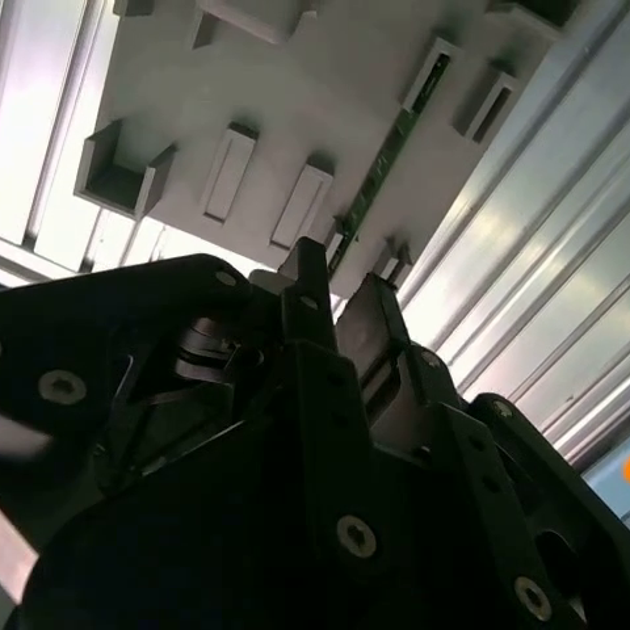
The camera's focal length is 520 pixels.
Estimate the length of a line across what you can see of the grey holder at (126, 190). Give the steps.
Actual size ≈ 4.4 cm
Edge pixels: (82, 150), (162, 187)
Size in pixels = √((162 - 82)² + (187 - 150)²) = 88 px
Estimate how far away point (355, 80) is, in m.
0.28
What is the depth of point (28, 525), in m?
0.06
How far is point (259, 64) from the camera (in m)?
0.27
